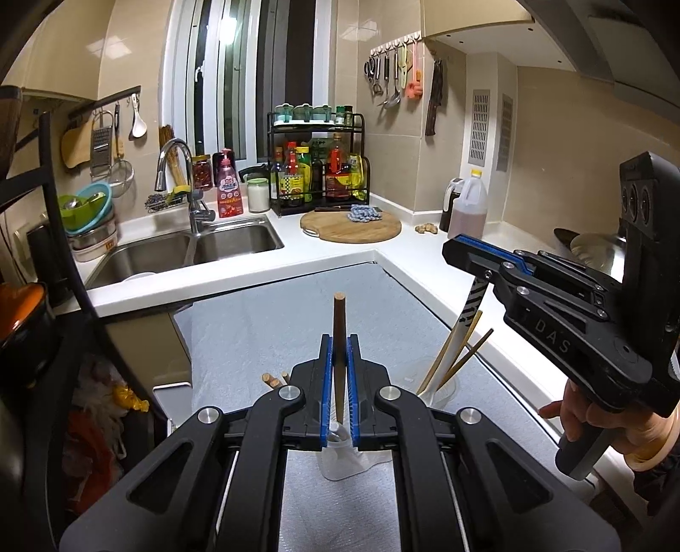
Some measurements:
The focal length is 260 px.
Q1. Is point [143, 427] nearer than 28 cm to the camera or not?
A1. No

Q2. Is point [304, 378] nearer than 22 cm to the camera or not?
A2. Yes

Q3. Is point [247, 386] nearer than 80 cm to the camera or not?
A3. Yes

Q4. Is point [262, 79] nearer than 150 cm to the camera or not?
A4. Yes

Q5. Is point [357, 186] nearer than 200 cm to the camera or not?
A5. Yes

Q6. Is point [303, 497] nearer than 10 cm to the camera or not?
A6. No

